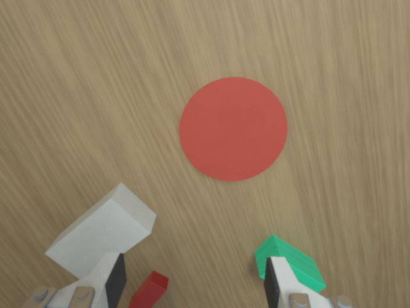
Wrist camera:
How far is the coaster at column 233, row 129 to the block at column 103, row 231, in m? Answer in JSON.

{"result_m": 0.165}

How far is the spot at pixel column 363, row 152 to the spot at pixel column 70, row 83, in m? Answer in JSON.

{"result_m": 0.288}

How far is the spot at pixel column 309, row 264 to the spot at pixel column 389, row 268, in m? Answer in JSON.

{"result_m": 0.107}

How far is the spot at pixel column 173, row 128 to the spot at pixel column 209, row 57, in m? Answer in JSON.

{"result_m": 0.073}

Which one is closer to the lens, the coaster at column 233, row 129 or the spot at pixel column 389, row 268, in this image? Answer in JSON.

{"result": "coaster at column 233, row 129"}

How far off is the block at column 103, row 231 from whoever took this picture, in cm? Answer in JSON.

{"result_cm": 26.4}

